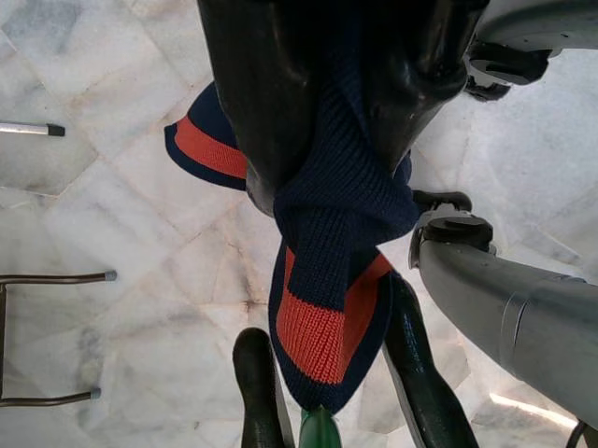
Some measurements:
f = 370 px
Query: Depth reading at the point at (585,172) in inches? Format: JSON
Result: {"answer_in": 28.1}
Query: Depth reading at the navy garment @ (327,317) in inches? Format: JSON
Result: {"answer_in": 2.5}
Query: Depth reading at the point at (520,145) in inches? Format: JSON
Result: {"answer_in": 28.3}
Query: Depth reading at the point at (181,376) in inches? Format: JSON
Result: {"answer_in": 40.0}
Query: Depth reading at the point at (298,389) in inches? Format: JSON
Result: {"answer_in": 2.9}
Query: Depth reading at the point at (36,164) in inches? Format: JSON
Result: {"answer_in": 34.6}
